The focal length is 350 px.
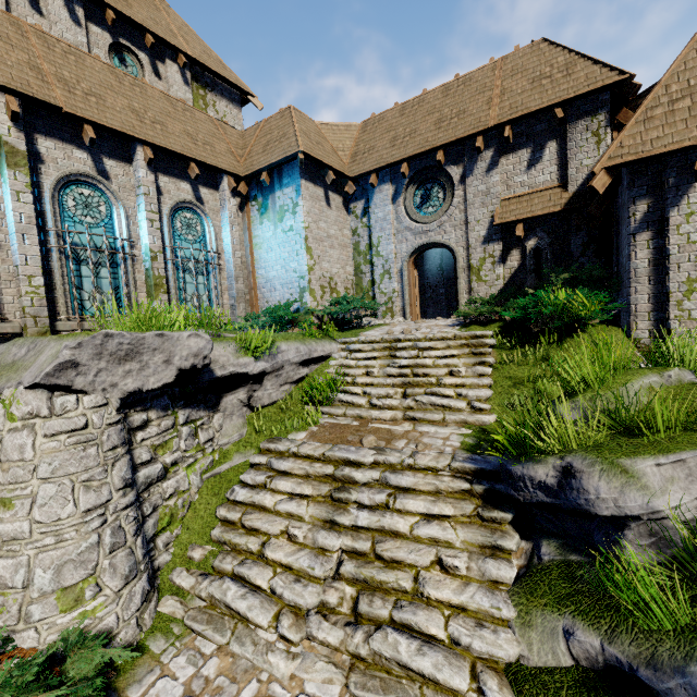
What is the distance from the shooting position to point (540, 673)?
3.49m

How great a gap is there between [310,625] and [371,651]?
0.82 metres

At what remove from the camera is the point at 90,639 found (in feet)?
13.7

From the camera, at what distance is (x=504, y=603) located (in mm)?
4020

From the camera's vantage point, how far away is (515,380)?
7727 millimetres

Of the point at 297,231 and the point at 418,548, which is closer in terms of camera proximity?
the point at 418,548

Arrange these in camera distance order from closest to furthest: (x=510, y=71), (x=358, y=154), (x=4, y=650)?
(x=4, y=650) → (x=510, y=71) → (x=358, y=154)

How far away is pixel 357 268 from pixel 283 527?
1126 cm

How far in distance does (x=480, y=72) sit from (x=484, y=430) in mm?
13242

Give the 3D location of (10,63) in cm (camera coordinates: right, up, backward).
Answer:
(-818, 689, -843)

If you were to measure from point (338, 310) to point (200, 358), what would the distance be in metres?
6.30

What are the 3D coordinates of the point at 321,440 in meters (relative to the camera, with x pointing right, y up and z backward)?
(-0.56, -1.92, -7.29)

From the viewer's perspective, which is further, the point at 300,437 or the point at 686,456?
the point at 300,437

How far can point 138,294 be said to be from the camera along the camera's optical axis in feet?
34.9

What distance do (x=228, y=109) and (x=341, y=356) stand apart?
1481 centimetres

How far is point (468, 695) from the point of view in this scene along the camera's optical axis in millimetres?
3574

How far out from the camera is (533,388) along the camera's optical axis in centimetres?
738

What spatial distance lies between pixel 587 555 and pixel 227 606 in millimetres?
4653

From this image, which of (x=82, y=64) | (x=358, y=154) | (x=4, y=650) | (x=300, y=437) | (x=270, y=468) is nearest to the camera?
(x=4, y=650)

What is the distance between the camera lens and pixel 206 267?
12625 millimetres

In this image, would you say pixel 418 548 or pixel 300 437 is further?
pixel 300 437

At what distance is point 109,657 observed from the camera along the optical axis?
4.37 m

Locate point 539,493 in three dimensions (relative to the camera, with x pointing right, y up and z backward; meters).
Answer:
(2.32, -1.77, -4.24)
